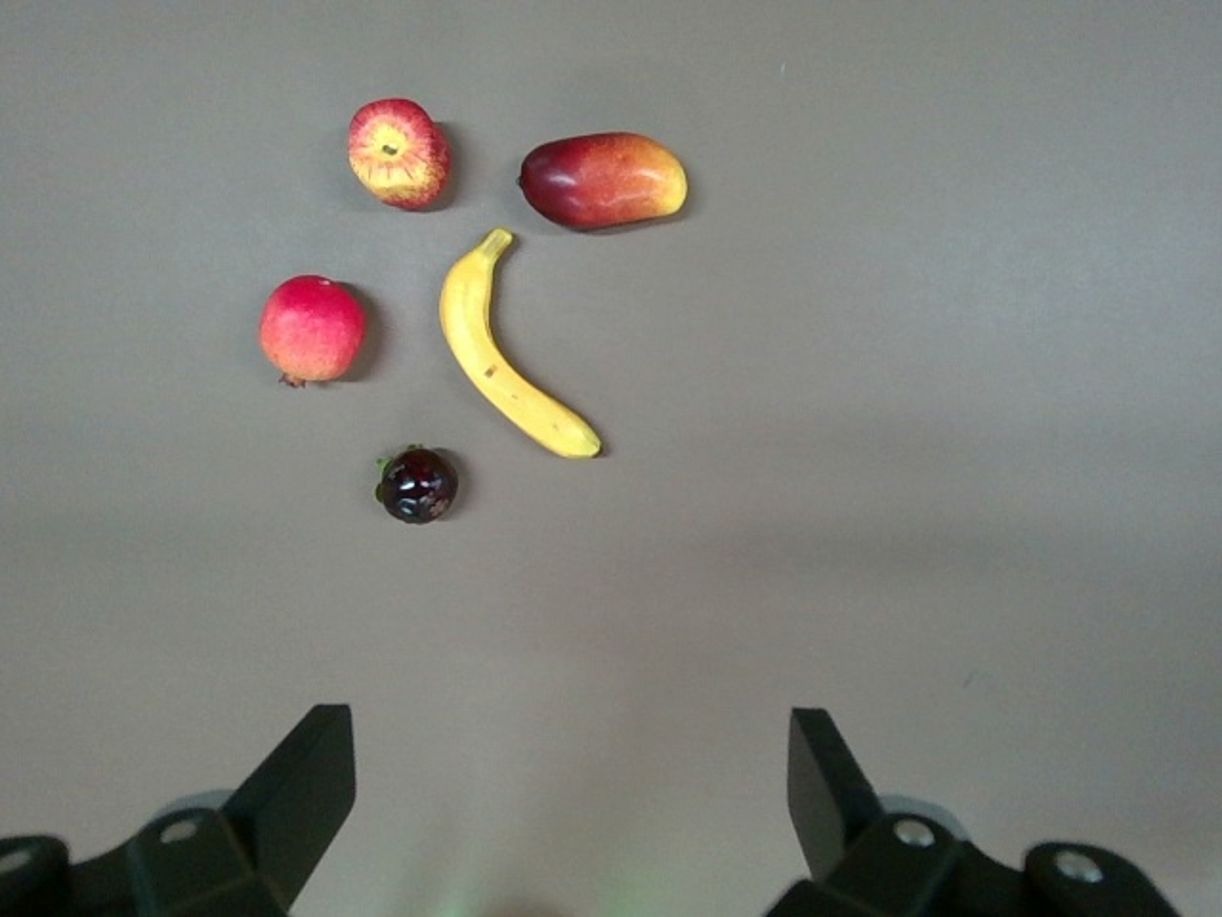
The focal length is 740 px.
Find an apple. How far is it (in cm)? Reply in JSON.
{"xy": [396, 144], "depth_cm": 51.8}
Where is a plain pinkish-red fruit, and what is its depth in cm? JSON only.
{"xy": [312, 329], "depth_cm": 54.1}
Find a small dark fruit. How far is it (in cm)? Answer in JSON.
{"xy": [417, 486], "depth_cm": 57.9}
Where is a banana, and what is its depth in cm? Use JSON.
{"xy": [531, 409], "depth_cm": 57.5}
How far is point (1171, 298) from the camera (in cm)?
58.1
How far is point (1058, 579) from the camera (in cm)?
62.7
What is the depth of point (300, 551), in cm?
64.0
